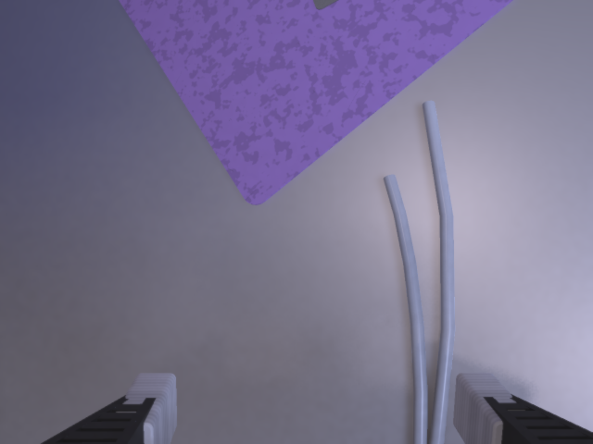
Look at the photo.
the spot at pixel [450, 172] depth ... 9.2 in.
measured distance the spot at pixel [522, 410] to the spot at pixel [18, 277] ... 12.7 in.
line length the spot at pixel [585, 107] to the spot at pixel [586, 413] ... 5.1 in.
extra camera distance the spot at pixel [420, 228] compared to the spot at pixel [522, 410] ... 4.8 in.
